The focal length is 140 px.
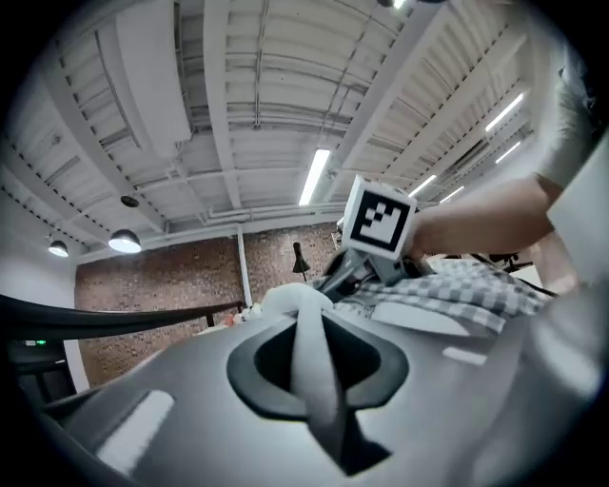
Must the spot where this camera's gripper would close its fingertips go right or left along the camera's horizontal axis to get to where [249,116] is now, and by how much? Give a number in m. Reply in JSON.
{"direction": "left", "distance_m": 0.750}

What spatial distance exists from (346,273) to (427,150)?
4.29 m

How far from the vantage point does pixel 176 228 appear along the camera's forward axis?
266.2 centimetres

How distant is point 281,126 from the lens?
1.66 meters

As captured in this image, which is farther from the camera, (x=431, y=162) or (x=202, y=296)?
(x=431, y=162)

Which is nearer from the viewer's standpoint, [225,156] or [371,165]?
[225,156]

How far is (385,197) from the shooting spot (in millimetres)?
132

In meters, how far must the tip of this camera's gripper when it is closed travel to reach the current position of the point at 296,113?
2.27

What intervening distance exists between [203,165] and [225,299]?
2405 millimetres

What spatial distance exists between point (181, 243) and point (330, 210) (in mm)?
3659

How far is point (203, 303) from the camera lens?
7.526 feet

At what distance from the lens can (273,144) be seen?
1907mm

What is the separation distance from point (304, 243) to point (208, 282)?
2.20 metres

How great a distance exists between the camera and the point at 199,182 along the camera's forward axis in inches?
80.23

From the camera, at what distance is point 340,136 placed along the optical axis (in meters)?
2.04

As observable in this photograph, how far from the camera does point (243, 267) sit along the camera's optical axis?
2.63 metres

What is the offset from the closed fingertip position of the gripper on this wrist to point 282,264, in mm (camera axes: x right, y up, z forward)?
(-562, -468, 2878)

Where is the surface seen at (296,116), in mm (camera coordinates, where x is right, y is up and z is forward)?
(-162, 1678, 1591)

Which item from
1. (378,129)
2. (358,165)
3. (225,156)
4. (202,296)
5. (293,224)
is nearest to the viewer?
(225,156)

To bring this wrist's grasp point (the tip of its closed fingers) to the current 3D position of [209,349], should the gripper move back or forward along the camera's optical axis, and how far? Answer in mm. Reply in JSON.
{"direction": "back", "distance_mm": 51}

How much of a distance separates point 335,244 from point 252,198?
2.17m

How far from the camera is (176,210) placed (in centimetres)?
242.2

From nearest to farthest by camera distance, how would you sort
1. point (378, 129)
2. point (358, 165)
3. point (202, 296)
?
1. point (378, 129)
2. point (202, 296)
3. point (358, 165)

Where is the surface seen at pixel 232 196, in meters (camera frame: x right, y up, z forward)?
(-1.336, 0.777, 2.317)

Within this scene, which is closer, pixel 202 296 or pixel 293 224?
pixel 202 296

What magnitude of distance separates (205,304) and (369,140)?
4375 millimetres

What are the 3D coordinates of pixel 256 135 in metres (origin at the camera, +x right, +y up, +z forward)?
(-0.728, 1.473, 1.696)
